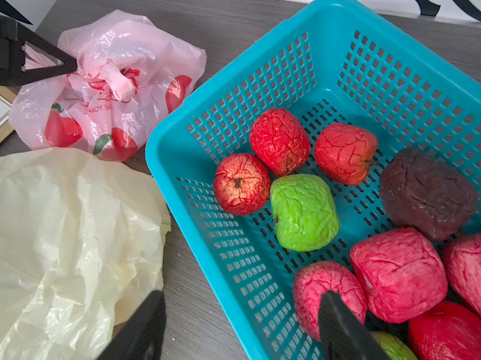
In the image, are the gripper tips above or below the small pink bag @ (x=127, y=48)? Below
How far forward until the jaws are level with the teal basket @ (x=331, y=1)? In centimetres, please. 24.8 centimetres
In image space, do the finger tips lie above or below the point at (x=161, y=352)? Above
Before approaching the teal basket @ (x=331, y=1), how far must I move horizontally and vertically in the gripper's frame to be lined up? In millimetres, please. Right: 83 millimetres; up: 95 millimetres
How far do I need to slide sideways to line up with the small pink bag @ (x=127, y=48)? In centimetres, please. Left: 15.9 centimetres
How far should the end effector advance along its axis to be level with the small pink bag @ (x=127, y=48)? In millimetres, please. 295 millimetres
